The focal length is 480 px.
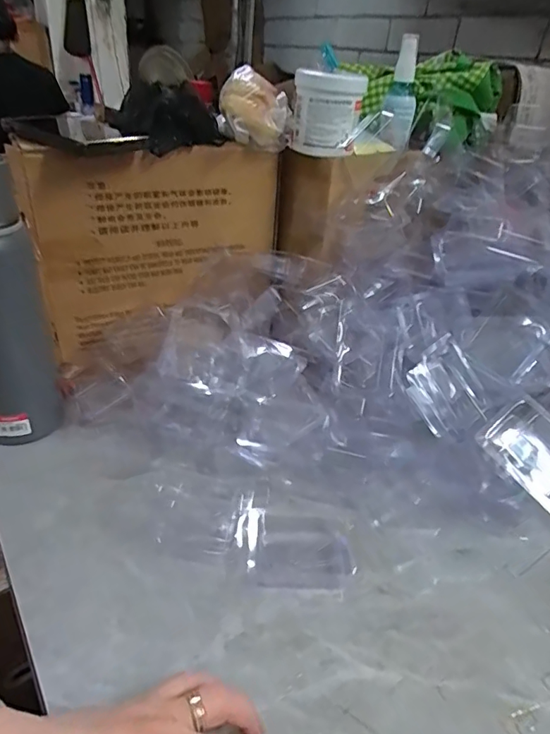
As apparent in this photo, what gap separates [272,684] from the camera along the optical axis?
323mm

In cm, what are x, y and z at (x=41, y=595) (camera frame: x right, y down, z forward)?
(-17.7, 17.3, 36.1)

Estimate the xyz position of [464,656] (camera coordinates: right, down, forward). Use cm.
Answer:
(13.9, 21.2, 34.9)

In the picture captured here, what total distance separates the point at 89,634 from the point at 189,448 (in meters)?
0.185

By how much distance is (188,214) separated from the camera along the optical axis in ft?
1.805

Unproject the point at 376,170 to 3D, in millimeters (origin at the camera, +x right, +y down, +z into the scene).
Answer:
(122, -237, 574)

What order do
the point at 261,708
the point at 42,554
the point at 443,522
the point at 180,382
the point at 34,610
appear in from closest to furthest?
the point at 261,708 < the point at 34,610 < the point at 42,554 < the point at 443,522 < the point at 180,382

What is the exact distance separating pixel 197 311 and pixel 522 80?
53.0 cm

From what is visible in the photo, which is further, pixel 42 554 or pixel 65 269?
pixel 65 269

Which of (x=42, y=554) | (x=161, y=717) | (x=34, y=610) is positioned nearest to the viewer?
(x=161, y=717)

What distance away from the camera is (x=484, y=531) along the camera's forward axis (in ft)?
1.456

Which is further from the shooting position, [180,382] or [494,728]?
[180,382]

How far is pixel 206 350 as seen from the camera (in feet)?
1.693

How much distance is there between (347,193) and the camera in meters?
0.553

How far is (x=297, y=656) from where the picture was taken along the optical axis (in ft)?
1.113

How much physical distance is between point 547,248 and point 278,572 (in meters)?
0.405

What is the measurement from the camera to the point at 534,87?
642mm

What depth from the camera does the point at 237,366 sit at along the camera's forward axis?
20.27 inches

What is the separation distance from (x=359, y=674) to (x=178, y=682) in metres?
0.129

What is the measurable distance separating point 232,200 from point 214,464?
1.011 feet

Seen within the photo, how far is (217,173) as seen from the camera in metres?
0.539

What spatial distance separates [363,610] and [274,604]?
0.071m

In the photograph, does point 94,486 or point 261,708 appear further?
point 94,486
